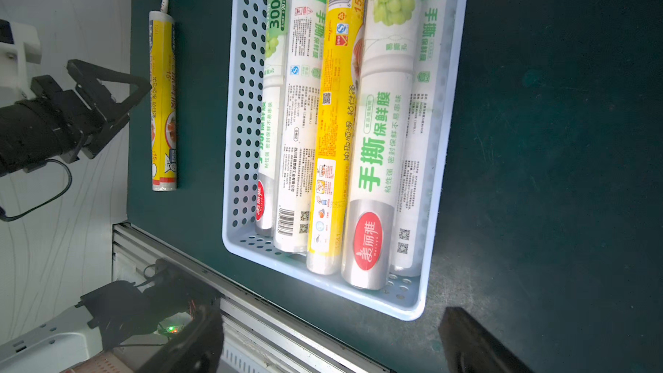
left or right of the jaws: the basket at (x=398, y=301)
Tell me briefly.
From what I can see, right.
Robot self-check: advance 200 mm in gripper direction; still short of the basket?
No
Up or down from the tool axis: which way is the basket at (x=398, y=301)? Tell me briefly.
Move down.
